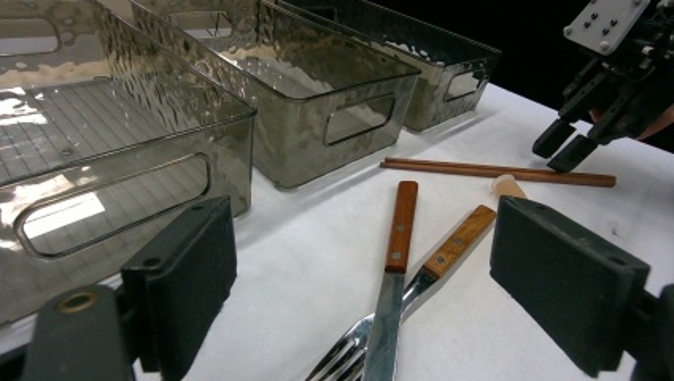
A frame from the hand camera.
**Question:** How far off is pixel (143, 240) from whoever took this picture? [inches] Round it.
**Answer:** Somewhere near 7 inches.

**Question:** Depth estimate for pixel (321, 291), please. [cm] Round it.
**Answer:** It's about 20 centimeters away.

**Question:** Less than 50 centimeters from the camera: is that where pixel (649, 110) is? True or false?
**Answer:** true

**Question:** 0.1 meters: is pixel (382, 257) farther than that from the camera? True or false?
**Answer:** true

